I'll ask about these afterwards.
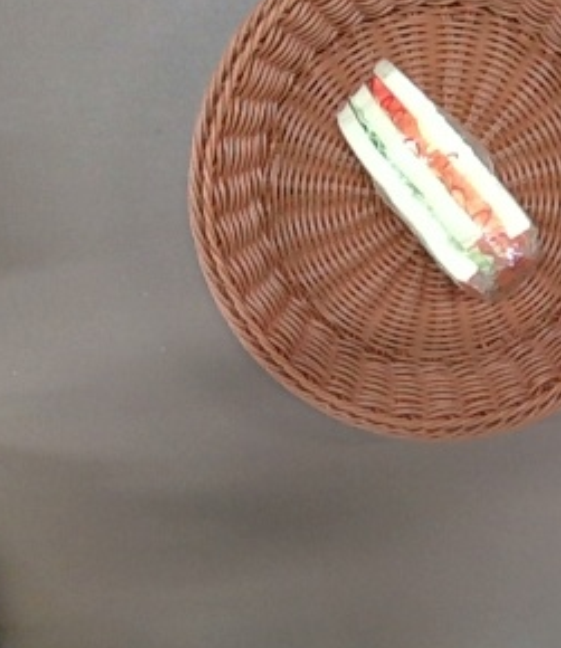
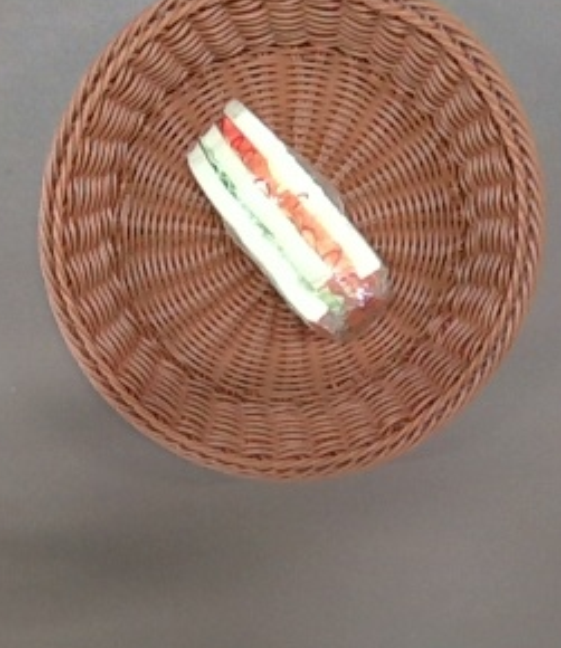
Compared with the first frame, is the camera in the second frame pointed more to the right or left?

right

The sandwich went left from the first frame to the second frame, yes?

yes

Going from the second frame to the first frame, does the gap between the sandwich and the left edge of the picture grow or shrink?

grow

